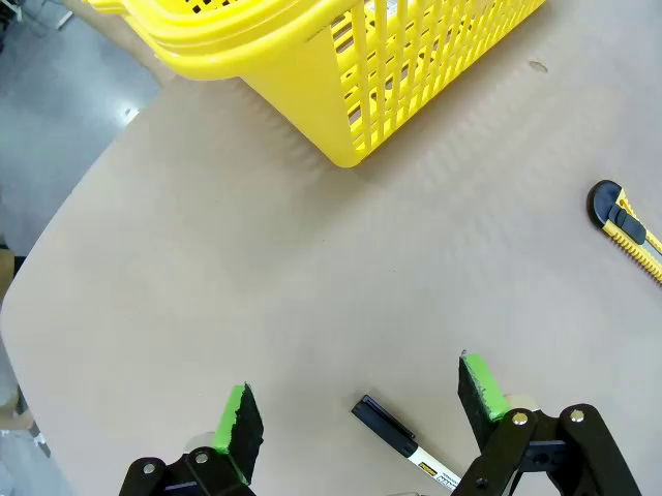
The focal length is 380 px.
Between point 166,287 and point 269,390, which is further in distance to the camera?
point 166,287

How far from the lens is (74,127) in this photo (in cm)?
155.4

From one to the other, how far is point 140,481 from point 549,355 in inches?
9.50

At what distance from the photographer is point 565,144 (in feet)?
0.759

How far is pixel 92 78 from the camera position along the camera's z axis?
1.601 metres

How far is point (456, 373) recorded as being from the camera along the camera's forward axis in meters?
0.226

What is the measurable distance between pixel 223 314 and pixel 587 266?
262 millimetres

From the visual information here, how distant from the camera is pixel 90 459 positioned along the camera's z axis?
0.271m

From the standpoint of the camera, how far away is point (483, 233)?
236 mm

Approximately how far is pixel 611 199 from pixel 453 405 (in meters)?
0.182

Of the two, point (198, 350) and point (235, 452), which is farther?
point (198, 350)

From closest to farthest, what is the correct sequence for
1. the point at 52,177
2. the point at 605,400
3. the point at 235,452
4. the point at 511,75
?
the point at 235,452 → the point at 605,400 → the point at 511,75 → the point at 52,177

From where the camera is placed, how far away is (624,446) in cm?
18.8

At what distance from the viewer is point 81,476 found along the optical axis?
10.68 inches

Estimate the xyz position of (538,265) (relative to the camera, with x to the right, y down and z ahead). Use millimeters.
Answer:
(141, 10, 225)

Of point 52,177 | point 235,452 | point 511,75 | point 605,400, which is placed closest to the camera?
point 235,452

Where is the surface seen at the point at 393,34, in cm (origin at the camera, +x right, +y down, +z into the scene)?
(2.8, -9.2, 14.1)

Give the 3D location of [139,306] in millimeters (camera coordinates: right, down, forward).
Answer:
(-156, 47, 280)

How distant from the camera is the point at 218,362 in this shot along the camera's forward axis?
259 millimetres

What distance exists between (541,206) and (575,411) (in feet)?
0.611

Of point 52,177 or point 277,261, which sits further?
point 52,177

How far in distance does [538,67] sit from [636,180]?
0.119 metres

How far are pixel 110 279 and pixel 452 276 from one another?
0.913 ft
